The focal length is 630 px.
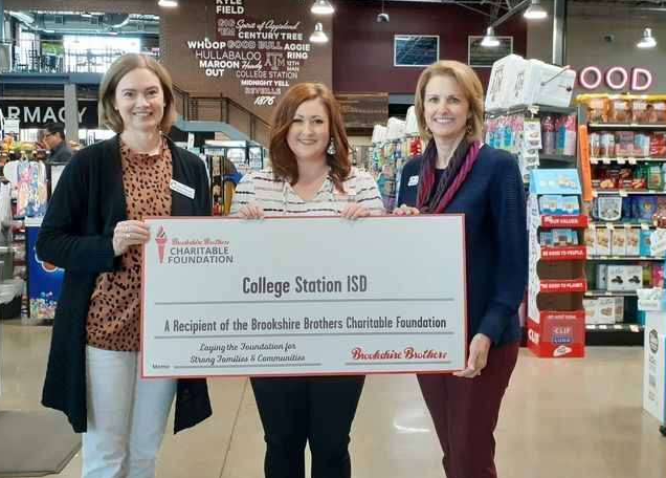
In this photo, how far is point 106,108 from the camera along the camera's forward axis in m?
1.94

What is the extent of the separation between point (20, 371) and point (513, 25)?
56.6 ft

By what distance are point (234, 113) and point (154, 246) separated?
16.0 meters

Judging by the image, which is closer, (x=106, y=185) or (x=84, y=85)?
(x=106, y=185)

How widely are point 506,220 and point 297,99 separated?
2.39ft

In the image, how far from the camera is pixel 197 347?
6.30ft

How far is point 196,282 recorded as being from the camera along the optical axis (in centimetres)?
191

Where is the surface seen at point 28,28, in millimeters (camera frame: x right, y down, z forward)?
(-10591, -7309, 21823)

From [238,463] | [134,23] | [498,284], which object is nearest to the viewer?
[498,284]

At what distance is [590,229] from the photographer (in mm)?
6027

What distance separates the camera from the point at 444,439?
2056 mm

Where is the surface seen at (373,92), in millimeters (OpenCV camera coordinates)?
(1170, -4240, 18242)

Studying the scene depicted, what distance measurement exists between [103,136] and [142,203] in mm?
19007

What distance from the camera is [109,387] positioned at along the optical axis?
1.92 meters

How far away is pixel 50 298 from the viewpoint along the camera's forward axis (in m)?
6.48

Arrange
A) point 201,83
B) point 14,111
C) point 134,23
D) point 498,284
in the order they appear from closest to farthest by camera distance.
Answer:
point 498,284 < point 14,111 < point 201,83 < point 134,23

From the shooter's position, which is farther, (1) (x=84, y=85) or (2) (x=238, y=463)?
(1) (x=84, y=85)

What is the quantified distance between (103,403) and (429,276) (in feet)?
3.50

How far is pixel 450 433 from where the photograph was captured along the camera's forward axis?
1.97 metres

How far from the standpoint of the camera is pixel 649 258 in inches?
242

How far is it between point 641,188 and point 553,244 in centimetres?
148

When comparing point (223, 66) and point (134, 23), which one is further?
point (134, 23)

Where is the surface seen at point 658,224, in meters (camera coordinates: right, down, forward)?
(1.91, -0.08, 3.71)
